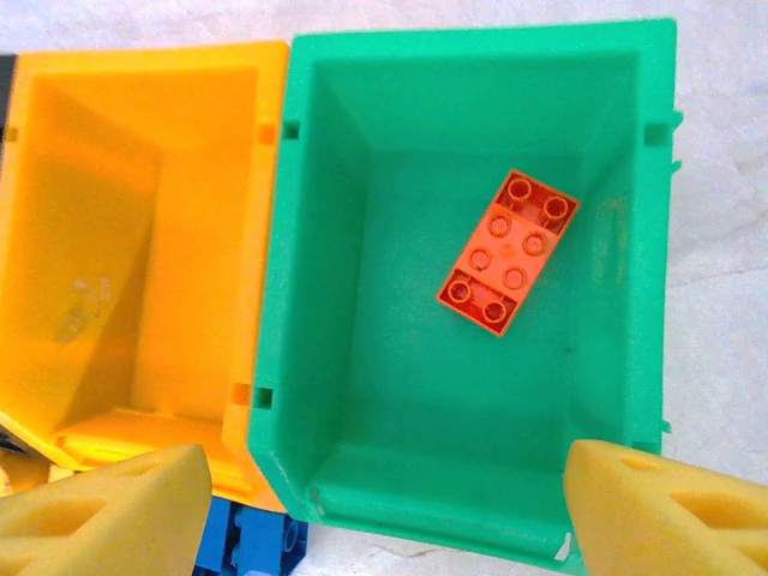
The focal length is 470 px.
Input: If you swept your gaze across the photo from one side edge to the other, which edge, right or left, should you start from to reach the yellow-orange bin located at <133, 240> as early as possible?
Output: left
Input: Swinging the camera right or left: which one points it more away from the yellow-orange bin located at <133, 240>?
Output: right
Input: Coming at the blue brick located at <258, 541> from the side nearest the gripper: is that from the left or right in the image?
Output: right
